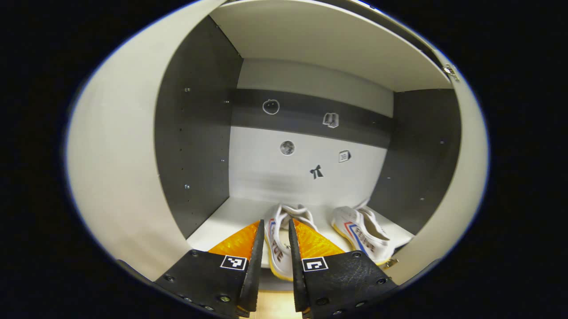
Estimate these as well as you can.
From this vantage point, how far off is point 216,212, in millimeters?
327
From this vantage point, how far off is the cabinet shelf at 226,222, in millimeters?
292
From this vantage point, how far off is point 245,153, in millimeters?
422
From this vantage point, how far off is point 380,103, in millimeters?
346
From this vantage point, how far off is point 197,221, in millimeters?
239
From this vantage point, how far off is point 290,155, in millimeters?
425
